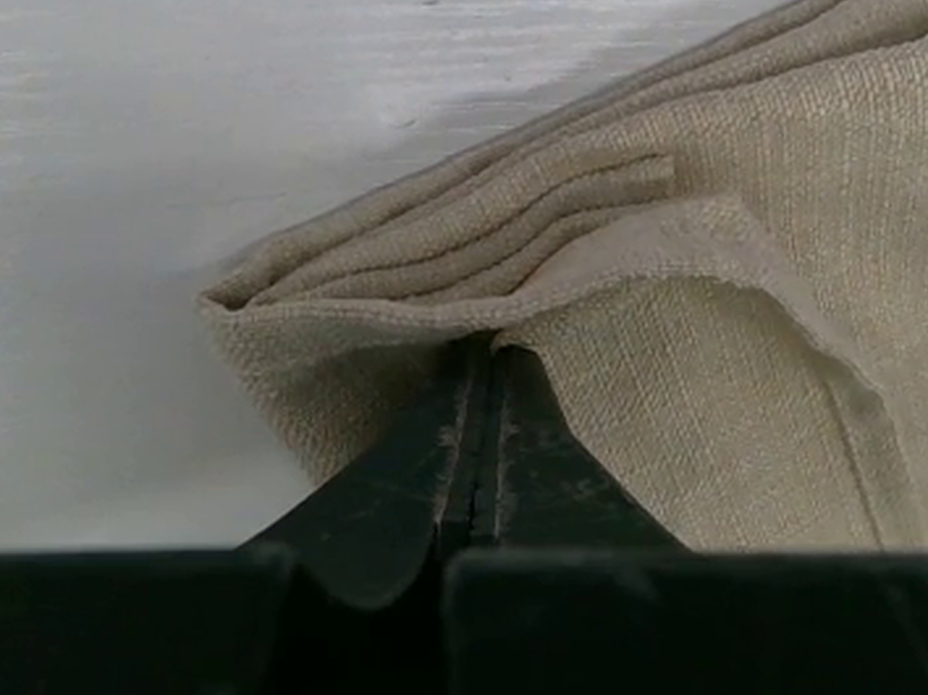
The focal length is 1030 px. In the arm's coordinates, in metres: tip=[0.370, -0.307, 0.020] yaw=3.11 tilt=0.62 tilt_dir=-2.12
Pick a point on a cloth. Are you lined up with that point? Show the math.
Cloth: at (921, 263)
Spot straight below the gripper: (480, 345)
Offset right in the picture ≈ 0.073 m
Offset up in the picture ≈ 0.006 m
Picture right, in the arm's axes = (cos(yaw), sin(yaw)) = (cos(3.11), sin(3.11)) = (-1.000, 0.032)
Picture up, in the arm's axes = (-sin(yaw), cos(yaw)) = (-0.032, -1.000)
Move = offset right · picture right + offset up · picture up = 0.073 · (-1.000, 0.032) + 0.006 · (-0.032, -1.000) = (-0.073, -0.004) m
Goal = tip + move = (0.370, -0.307) + (-0.073, -0.004) = (0.297, -0.311) m
Length of the move = √((-0.073)² + (-0.004)²) = 0.073 m
Lined up (within 0.02 m)? 0.073 ≥ 0.02, so no
